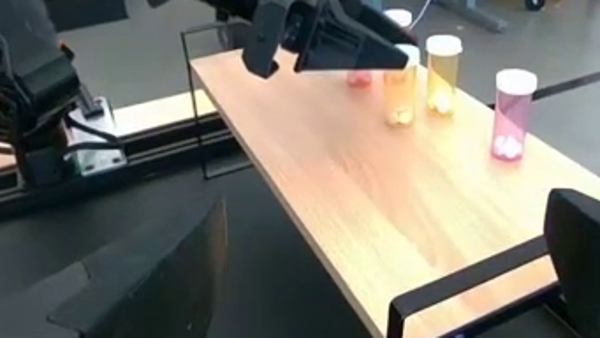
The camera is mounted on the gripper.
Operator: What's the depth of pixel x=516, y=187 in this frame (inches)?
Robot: approximately 14.8 in
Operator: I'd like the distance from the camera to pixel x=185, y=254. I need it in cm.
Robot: approximately 8.6 cm
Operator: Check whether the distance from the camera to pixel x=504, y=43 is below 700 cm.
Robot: yes
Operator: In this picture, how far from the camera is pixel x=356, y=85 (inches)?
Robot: approximately 20.3 in
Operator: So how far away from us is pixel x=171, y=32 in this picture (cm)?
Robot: approximately 335.2 cm
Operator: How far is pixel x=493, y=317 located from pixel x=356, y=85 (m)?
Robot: approximately 0.272 m
